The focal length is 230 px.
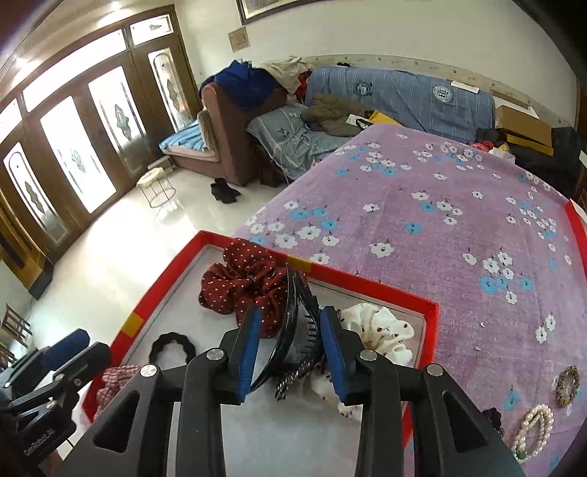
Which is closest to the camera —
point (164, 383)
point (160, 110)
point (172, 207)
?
point (164, 383)

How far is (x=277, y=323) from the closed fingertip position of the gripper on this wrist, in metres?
0.046

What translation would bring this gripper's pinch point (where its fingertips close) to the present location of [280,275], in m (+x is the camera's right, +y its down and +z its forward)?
(-0.009, -0.017, 0.060)

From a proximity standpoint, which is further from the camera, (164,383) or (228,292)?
(228,292)

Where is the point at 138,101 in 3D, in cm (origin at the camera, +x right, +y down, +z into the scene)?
(-207.0, -206.3, 201.9)

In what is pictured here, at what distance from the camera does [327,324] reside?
10.3cm

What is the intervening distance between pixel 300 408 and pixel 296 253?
6.43 inches

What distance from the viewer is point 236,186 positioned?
1.887 meters

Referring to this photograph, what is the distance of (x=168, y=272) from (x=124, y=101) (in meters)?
3.341

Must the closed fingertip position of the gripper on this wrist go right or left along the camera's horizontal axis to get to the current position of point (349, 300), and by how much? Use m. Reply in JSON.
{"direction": "right", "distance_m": 0.054}

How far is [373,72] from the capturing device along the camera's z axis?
45.13 inches

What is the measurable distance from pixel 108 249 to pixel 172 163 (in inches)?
55.04

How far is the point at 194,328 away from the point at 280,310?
0.304 ft

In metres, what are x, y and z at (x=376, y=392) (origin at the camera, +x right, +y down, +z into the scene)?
(0.027, 0.044, 0.057)

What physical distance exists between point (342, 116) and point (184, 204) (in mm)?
1558

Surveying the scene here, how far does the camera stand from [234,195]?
1.754 metres

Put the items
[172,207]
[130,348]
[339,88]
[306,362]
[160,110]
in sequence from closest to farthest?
[306,362] < [130,348] < [339,88] < [172,207] < [160,110]

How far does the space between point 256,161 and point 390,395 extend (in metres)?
1.855

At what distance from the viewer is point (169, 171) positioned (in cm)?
249.1

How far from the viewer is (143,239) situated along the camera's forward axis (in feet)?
5.610

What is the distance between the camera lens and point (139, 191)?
2.414m

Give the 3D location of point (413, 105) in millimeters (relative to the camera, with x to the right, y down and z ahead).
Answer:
(798, -953, 1056)

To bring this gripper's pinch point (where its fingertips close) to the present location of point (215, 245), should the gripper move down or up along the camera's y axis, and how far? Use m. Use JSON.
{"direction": "up", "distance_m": 0.045}

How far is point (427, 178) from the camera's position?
32.1 centimetres

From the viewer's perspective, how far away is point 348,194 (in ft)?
1.037

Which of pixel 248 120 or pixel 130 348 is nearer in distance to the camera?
pixel 130 348

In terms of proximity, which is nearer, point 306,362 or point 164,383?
point 164,383
